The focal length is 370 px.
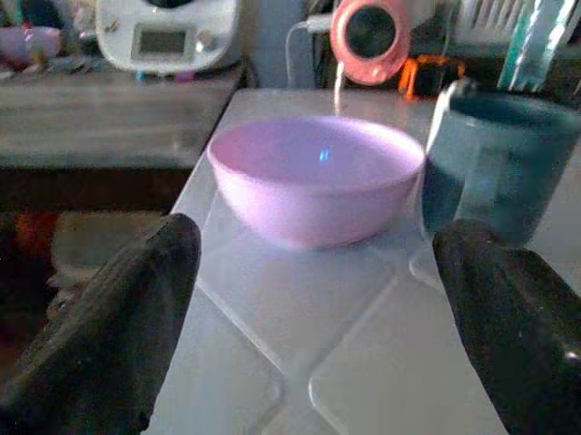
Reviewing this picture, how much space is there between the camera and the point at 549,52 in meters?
0.54

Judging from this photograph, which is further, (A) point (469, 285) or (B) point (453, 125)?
(B) point (453, 125)

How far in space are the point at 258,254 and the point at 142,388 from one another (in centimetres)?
15.6

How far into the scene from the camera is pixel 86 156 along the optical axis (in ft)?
1.23

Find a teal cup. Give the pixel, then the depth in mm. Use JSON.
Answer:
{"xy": [495, 163], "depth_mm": 172}

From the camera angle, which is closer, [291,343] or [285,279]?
[291,343]

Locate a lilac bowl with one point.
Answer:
(317, 177)

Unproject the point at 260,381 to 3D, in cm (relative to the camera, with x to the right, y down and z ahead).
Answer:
(-1.1, 6.9, 14.9)

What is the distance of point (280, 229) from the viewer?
201 mm

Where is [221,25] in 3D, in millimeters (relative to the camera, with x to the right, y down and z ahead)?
(-122, -340, 663)

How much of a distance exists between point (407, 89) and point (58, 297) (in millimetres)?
826

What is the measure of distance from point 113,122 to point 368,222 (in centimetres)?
39.0

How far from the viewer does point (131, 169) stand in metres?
0.38

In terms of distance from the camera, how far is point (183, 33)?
2.181 feet

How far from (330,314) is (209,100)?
45.9 centimetres

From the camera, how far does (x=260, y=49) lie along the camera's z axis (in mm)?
874

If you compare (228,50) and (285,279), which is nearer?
(285,279)

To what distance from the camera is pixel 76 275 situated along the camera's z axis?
0.80 m

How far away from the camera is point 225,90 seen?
60.7cm
